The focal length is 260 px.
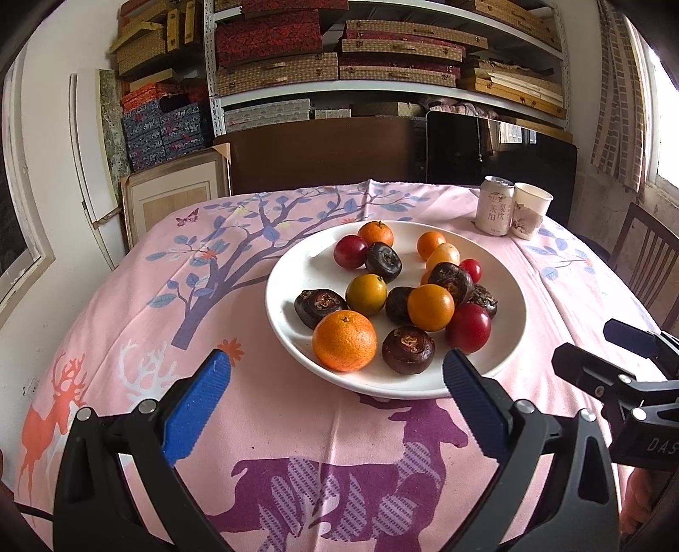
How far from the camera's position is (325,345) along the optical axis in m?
0.175

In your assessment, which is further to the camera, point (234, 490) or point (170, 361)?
point (170, 361)

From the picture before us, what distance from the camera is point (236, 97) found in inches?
34.73

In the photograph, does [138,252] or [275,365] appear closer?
[275,365]

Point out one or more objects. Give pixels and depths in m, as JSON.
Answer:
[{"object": "white plate", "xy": [506, 339], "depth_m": 0.184}, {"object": "pink cloth", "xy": [271, 425], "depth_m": 0.166}, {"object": "dark brown fruit", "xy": [407, 350], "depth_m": 0.181}, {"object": "table rose shelves", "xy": [382, 63], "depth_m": 0.863}, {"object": "red fruit", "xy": [350, 251], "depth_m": 0.287}]

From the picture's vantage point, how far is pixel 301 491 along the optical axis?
0.414ft

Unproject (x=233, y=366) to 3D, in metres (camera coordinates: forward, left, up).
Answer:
(0.208, 0.090, -0.077)

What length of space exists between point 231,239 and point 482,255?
0.369 m

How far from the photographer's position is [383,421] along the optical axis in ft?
0.544

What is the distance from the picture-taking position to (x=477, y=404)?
0.075 meters

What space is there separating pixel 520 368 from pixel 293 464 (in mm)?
206

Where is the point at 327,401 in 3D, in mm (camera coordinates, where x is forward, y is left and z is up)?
(182, 6, -92)

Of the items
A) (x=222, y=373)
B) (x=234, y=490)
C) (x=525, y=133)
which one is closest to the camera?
(x=222, y=373)

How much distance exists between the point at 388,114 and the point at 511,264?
1013mm

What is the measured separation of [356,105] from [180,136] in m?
0.895

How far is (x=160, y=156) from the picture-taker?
3.407ft

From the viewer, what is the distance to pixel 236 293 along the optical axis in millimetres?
288

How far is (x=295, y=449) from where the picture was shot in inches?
5.97
